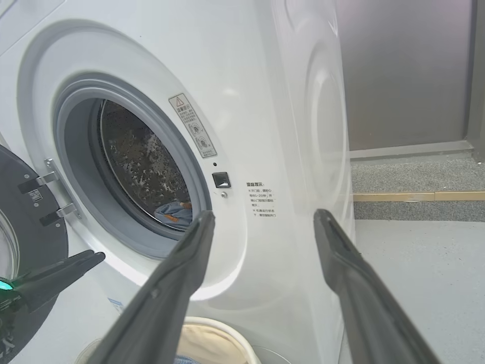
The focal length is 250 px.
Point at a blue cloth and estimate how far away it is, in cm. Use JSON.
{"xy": [172, 214], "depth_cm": 54.7}
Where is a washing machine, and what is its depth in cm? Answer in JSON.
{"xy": [163, 101], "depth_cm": 31.4}
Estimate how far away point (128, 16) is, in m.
0.26
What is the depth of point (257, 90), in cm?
24.4
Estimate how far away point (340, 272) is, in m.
0.08
